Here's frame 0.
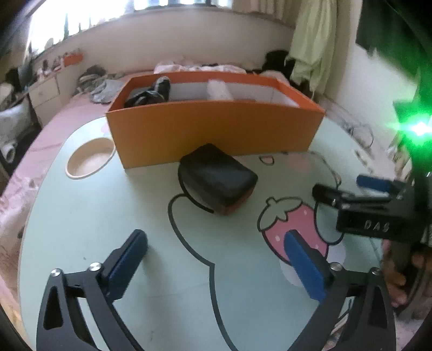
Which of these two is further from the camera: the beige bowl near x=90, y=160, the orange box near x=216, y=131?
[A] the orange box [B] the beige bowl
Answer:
[B] the beige bowl
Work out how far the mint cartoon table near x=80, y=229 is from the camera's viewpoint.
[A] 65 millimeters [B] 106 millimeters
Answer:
[B] 106 millimeters
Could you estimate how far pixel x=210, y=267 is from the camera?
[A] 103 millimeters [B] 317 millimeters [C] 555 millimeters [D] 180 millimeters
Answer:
[A] 103 millimeters
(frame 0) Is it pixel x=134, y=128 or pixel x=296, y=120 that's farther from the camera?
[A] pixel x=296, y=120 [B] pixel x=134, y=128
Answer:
[A] pixel x=296, y=120
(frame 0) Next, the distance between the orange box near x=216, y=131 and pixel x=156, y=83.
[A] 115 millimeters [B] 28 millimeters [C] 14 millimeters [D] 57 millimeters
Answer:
[A] 115 millimeters
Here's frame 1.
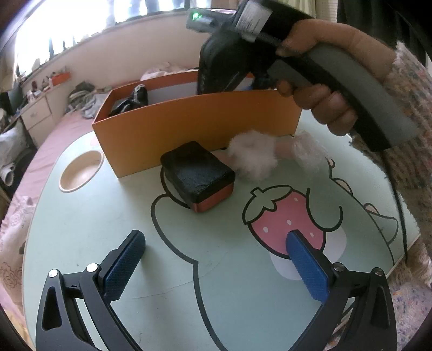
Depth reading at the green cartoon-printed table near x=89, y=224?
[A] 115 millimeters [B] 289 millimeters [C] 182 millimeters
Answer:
[A] 115 millimeters
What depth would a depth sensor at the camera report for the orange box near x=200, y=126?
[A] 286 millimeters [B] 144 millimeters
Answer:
[B] 144 millimeters
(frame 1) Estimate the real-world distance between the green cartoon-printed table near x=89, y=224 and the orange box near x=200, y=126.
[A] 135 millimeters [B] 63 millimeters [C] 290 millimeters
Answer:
[A] 135 millimeters
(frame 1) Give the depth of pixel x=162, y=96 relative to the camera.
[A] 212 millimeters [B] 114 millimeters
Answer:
[A] 212 millimeters
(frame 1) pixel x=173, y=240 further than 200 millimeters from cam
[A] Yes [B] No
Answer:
[B] No
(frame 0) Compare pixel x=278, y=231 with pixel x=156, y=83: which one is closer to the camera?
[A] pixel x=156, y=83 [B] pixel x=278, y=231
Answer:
[B] pixel x=278, y=231
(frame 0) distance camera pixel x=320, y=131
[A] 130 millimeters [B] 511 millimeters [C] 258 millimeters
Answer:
[C] 258 millimeters
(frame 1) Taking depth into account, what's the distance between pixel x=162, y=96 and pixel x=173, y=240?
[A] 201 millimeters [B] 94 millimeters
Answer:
[A] 201 millimeters
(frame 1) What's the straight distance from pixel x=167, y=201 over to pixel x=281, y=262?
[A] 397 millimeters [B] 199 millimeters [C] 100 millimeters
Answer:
[C] 100 millimeters
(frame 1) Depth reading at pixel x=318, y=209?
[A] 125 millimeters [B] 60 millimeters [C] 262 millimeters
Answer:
[A] 125 millimeters
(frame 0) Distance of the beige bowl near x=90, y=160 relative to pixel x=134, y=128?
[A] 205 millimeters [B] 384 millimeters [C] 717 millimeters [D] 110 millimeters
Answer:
[D] 110 millimeters
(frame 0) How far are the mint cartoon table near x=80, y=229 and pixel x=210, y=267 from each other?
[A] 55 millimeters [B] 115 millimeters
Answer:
[B] 115 millimeters
